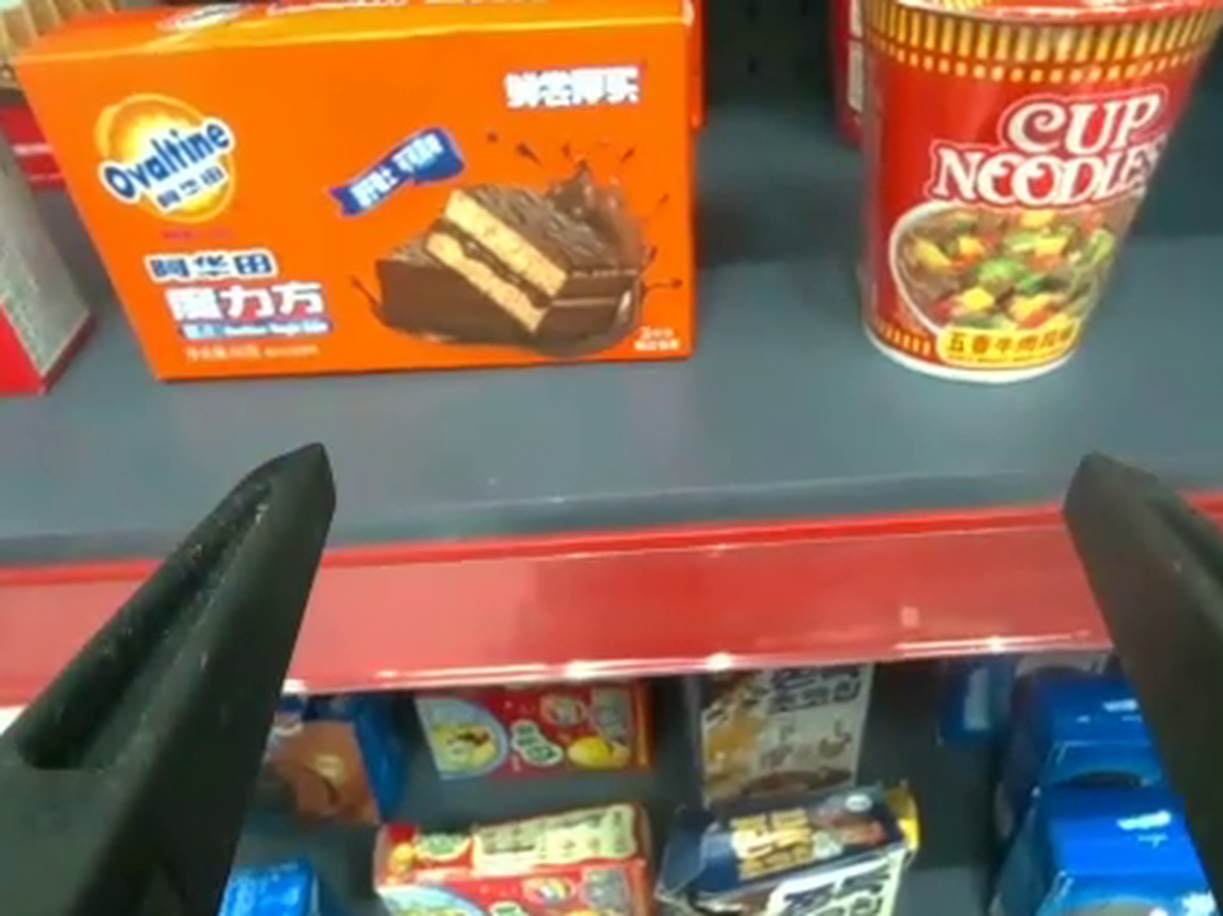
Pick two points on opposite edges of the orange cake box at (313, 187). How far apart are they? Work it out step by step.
Real span ≈ 16.2 cm
Edge pixels: (75, 195), (691, 175)
Span in pixels = √((691 - 75)² + (195 - 175)²) = 616 px
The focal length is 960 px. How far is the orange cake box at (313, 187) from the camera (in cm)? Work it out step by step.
Depth = focal length × real span / span in pixels = 960 × 16.2 / 616 = 25.2 cm
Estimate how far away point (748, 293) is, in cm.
31.1
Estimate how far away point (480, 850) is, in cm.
50.9
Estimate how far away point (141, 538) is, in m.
0.247
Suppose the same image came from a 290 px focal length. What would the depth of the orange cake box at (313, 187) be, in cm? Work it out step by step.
Depth = focal length × real span / span in pixels = 290 × 16.2 / 616 = 7.6 cm
